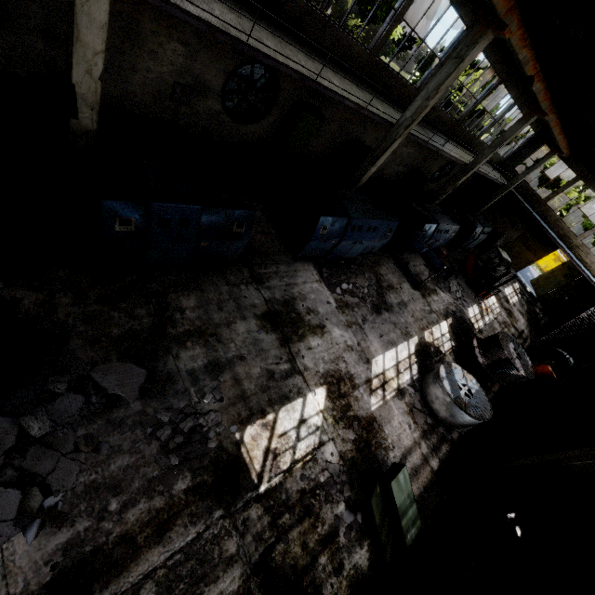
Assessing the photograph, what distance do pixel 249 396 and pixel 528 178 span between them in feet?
117

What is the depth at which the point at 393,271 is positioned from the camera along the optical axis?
13.9 meters

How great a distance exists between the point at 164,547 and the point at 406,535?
16.2 feet

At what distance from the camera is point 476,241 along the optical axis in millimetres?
22625

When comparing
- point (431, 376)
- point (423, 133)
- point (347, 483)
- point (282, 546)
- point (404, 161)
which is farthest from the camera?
point (404, 161)

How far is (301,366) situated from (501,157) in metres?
28.8

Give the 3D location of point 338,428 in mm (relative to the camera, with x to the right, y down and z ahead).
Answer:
(1044, 3295, 7504)

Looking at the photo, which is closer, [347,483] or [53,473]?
[53,473]

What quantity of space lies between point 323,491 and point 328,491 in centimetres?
12

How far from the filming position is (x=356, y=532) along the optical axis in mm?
6332

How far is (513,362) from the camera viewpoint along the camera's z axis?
11422 mm

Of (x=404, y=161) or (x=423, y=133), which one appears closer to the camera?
(x=423, y=133)

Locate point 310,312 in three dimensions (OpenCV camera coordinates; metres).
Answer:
(0.42, 0.47, 9.21)

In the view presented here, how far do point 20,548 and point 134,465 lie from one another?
145 cm

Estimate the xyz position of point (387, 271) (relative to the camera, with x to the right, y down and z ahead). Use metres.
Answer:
(4.08, -1.21, 13.54)

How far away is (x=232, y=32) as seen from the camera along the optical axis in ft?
21.3

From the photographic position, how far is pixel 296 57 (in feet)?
27.5

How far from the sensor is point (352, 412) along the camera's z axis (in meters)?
8.02

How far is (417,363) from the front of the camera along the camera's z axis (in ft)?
36.0

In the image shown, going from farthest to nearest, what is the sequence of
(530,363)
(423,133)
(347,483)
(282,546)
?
(423,133) > (530,363) > (347,483) > (282,546)

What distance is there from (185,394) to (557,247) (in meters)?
32.1

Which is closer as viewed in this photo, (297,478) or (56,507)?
(56,507)

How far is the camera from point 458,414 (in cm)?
916
